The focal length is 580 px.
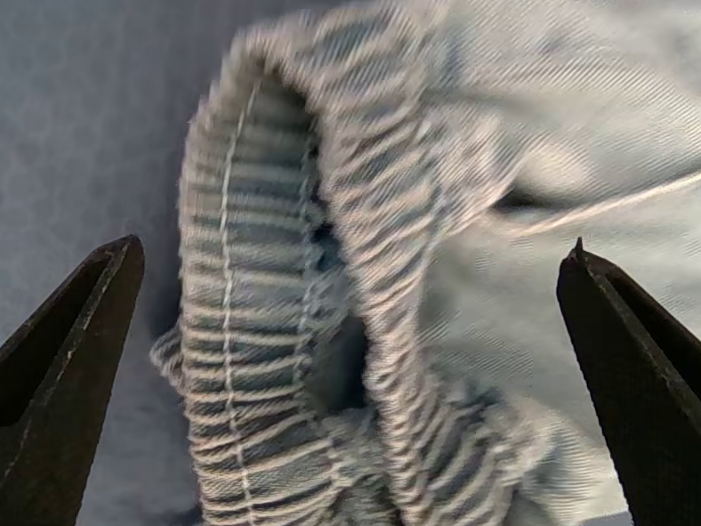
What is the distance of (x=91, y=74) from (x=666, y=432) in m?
0.156

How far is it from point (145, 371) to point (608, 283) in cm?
13.7

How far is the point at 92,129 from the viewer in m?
0.157

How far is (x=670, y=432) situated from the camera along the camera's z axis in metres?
0.086

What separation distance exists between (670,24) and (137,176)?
20.0 centimetres

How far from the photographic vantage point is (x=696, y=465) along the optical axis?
0.081 meters

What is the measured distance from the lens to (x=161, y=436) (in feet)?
0.613

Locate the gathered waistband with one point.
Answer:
[288,326]

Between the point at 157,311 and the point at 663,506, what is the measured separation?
0.462ft

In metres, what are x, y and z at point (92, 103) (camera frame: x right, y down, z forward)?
(-0.072, -0.045, 0.156)

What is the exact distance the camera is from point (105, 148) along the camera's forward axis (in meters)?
0.160

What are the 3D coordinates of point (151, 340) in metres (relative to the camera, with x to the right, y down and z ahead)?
(-0.064, 0.025, 0.179)

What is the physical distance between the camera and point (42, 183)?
15.4 centimetres

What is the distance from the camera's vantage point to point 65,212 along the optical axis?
15.8 cm

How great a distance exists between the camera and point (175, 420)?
188 mm
